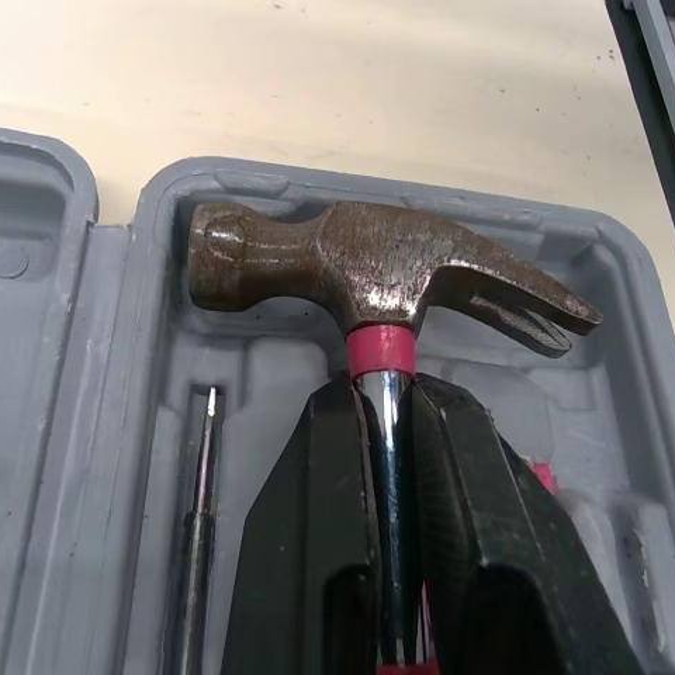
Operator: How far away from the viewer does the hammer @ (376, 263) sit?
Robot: 4.0 in
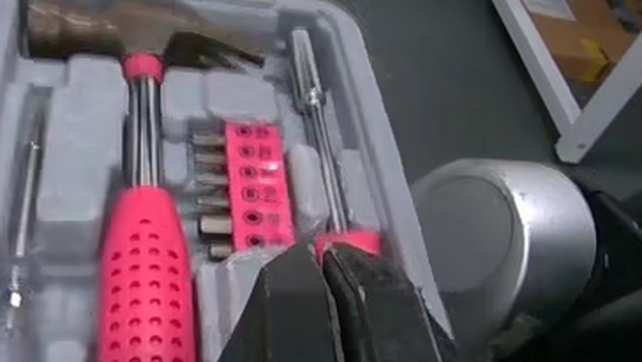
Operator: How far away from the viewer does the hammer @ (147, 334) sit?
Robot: 5.8 in
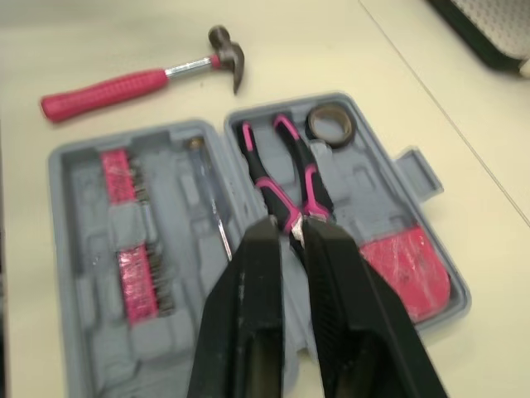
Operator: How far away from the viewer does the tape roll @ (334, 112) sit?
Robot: 11.0 in
